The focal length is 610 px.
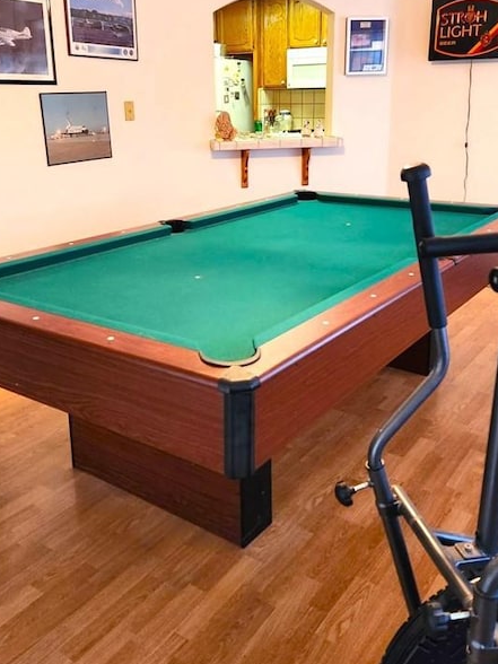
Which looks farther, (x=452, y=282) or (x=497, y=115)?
(x=497, y=115)

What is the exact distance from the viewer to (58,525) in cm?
195

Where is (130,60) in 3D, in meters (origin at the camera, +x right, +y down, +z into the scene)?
(-0.81, -1.85, 4.02)

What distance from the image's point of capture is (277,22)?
20.1 ft

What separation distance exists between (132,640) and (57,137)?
9.91 feet

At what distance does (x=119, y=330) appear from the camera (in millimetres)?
1400

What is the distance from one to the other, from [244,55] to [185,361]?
6131 millimetres

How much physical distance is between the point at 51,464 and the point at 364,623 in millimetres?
1260

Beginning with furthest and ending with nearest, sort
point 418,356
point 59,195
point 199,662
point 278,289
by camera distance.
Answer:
point 59,195
point 418,356
point 278,289
point 199,662

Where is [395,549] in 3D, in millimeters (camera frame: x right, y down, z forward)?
(279, 410, 1189)

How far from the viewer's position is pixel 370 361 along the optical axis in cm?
160

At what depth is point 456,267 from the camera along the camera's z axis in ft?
6.55

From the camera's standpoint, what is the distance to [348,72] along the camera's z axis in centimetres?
459

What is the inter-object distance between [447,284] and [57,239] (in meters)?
2.68

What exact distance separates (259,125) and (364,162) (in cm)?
157

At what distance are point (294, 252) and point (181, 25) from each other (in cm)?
279

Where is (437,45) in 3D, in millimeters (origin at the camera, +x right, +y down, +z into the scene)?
(1393, -2114, 4336)

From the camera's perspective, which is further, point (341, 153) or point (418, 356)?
point (341, 153)

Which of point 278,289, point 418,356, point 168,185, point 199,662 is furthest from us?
point 168,185

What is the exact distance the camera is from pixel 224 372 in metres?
1.16

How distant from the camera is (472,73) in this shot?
170 inches

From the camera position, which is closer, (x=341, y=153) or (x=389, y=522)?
(x=389, y=522)

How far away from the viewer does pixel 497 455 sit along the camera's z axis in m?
1.03
